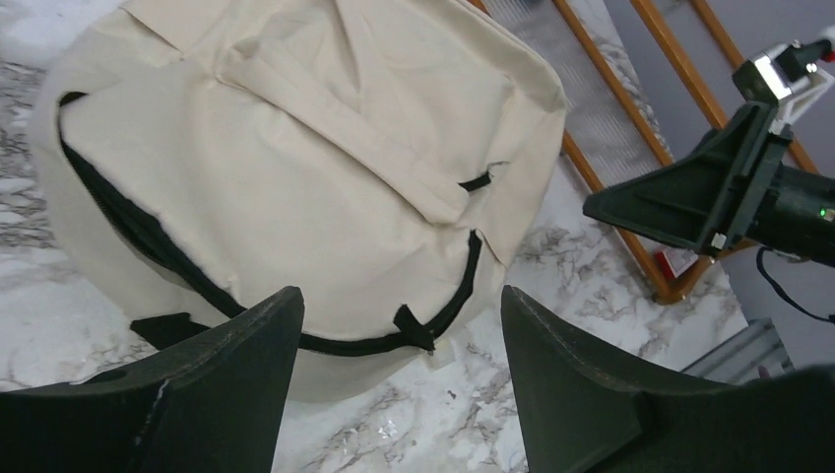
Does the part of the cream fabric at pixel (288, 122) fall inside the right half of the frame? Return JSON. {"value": "no"}
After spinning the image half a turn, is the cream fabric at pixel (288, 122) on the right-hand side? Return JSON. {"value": "yes"}
